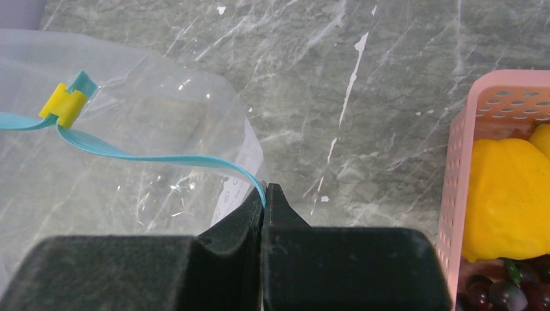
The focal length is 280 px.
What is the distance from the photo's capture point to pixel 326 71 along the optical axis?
0.298m

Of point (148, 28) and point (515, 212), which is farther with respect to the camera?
point (148, 28)

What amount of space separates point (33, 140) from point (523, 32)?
62.5 cm

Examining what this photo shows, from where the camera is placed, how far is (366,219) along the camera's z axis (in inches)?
10.70

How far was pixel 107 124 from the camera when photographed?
1.237 ft

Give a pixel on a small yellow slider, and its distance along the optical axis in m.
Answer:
(61, 104), 0.102 m

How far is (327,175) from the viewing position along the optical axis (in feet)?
0.942

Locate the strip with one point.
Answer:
(162, 157)

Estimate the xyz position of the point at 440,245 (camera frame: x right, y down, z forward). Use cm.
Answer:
(13.5, 7.7, 23.5)

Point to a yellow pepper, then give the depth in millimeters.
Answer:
(512,195), 183 millimeters

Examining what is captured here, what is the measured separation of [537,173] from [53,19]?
0.629 metres

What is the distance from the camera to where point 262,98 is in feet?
1.041

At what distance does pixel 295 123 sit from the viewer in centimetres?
30.3

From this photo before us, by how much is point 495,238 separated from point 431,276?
198 millimetres

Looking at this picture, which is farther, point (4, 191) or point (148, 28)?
point (4, 191)

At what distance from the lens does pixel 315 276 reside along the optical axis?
3.0 centimetres

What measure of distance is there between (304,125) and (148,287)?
0.907ft

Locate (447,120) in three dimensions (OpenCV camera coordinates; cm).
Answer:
(15.5, -3.2, 26.0)

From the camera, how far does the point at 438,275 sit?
0.103 ft

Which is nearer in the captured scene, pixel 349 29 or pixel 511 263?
pixel 511 263
